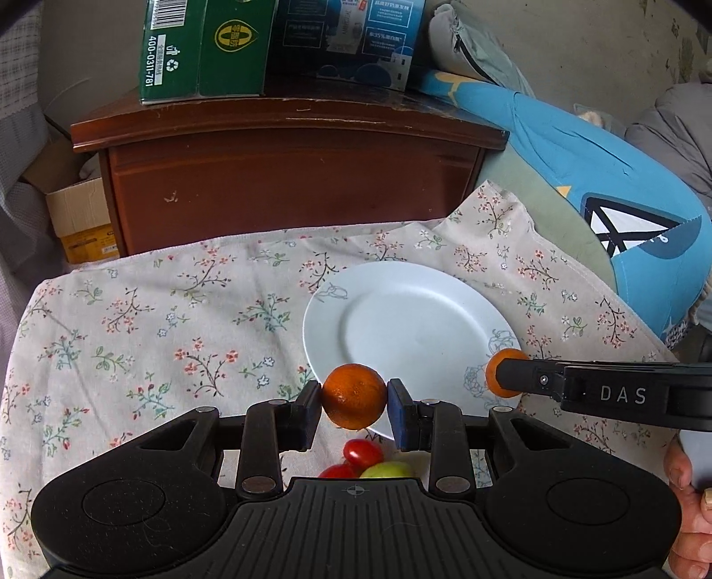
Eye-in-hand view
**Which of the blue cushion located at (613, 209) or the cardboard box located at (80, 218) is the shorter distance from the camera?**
the blue cushion

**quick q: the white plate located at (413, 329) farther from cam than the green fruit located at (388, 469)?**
yes

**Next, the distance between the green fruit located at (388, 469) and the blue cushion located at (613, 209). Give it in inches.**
about 12.6 in

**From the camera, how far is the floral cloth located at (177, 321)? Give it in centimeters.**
about 26.5 cm

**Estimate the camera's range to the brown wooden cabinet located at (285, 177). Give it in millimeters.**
about 320 mm

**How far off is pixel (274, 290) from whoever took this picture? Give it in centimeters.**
about 31.3 cm

